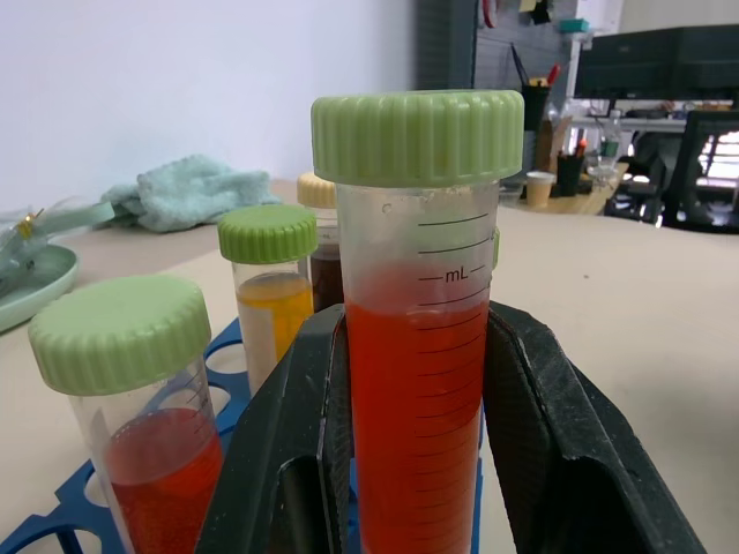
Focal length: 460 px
depth of the green cap at <418, 141>	6.3cm
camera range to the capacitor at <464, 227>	Capacitor not found
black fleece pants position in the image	Not found
